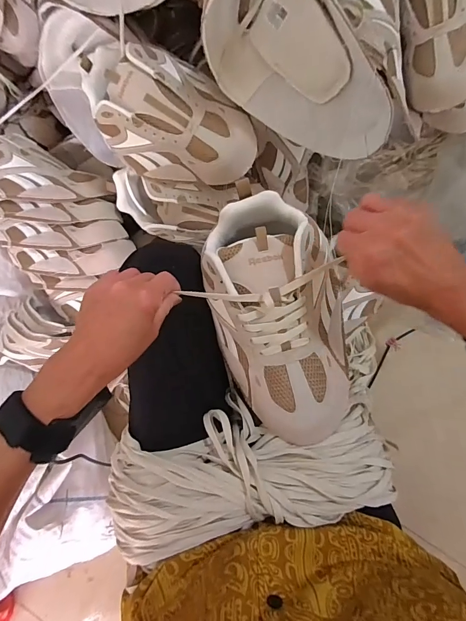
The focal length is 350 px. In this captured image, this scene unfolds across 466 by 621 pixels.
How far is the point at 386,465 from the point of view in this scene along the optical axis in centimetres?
36.9

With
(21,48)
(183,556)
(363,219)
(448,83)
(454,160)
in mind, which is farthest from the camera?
(21,48)

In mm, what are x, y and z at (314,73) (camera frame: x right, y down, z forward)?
(100, -291, 429)

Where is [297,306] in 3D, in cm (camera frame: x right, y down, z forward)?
(6.7, -0.5, 36.0)

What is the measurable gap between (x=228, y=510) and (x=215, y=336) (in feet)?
0.590

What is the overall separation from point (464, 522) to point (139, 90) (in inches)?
39.20

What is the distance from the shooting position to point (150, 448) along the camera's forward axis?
0.379m

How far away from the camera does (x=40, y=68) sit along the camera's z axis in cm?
60.4

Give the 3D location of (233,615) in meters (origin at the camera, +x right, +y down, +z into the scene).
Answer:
(0.000, 0.216, 0.247)

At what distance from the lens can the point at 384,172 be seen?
25.11 inches

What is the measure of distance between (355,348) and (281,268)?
35.9cm

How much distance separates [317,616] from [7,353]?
1.953 ft

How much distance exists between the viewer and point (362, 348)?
660mm

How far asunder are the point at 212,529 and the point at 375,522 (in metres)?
0.165

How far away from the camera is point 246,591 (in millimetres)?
272

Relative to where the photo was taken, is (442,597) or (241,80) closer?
(442,597)

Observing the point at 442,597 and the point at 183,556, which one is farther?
the point at 183,556

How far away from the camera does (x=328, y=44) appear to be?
1.319 feet

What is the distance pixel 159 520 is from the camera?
0.348 meters

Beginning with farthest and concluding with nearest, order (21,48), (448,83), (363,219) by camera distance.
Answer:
(21,48), (448,83), (363,219)

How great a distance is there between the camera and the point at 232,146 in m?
0.473

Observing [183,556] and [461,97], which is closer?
[183,556]

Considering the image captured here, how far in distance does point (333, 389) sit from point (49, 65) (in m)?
0.707
